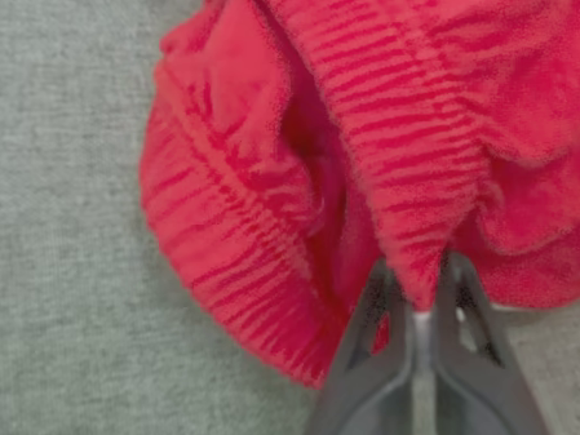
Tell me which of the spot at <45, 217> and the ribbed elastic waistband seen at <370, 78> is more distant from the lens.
The spot at <45, 217> is more distant.
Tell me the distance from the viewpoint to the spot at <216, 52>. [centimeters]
Somewhere near 10.3 centimeters.
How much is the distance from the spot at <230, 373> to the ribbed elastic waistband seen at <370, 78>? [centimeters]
Looks like 5.3 centimeters.
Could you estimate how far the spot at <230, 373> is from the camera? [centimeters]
The depth is 10.7 centimeters.
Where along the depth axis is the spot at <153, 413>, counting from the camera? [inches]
The depth is 4.0 inches.
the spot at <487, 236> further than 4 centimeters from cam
Yes.
